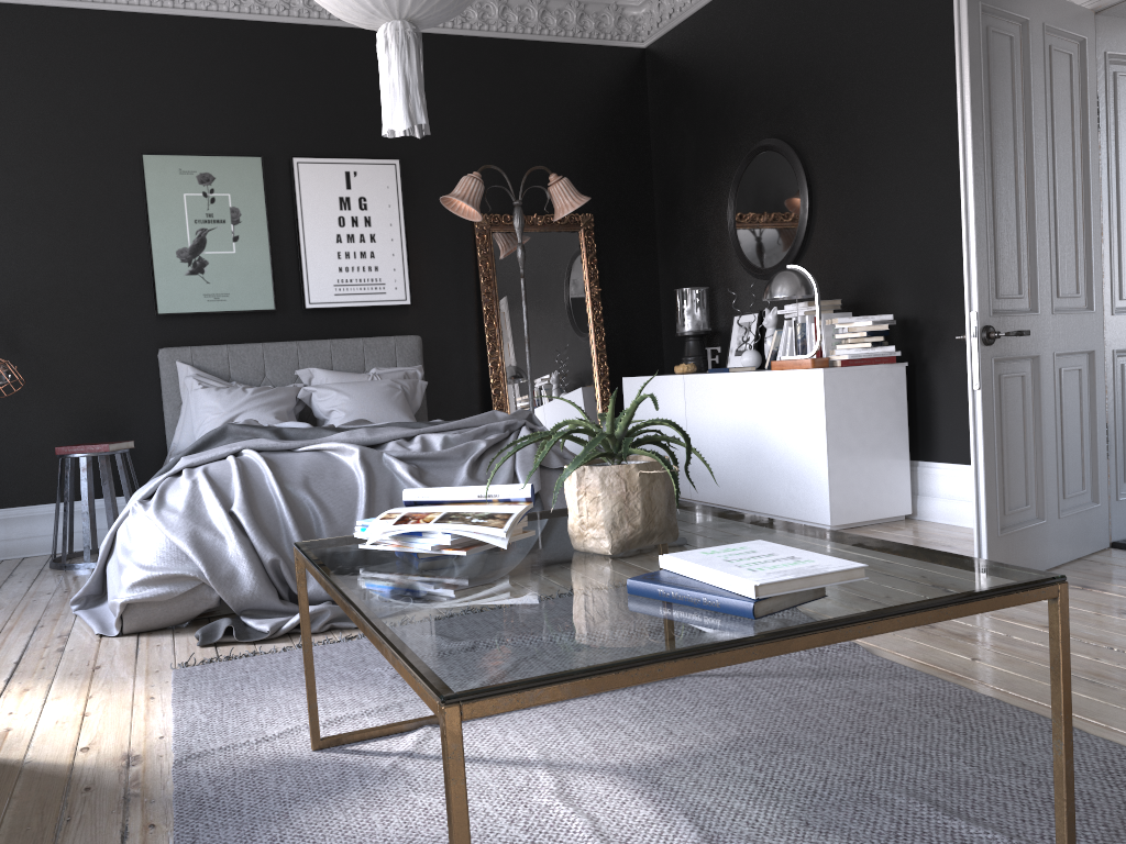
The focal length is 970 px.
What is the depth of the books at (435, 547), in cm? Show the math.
Edge pixels: (359, 545), (528, 538)
True span ≈ 39.1 cm
Apparent span = √((528 − 359)² + (545 − 538)²) = 169 px
Distance = focal length × true span / apparent span = 970 × 39.1 / 169 = 224.4 cm
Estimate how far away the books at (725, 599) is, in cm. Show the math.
Edge pixels: (629, 578), (815, 599)
True span ≈ 31.9 cm
Apparent span = √((815 − 629)² + (599 − 578)²) = 187 px
Distance = focal length × true span / apparent span = 970 × 31.9 / 187 = 165.5 cm
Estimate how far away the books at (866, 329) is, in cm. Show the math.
Edge pixels: (837, 330), (889, 326)
True span ≈ 28.9 cm
Apparent span = √((889 − 837)² + (330 − 326)²) = 52 px
Distance = focal length × true span / apparent span = 970 × 28.9 / 52 = 539.1 cm
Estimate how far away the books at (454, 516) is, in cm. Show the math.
Edge pixels: (356, 524), (527, 514)
True span ≈ 39.2 cm
Apparent span = √((527 − 356)² + (524 − 514)²) = 171 px
Distance = focal length × true span / apparent span = 970 × 39.2 / 171 = 222.4 cm
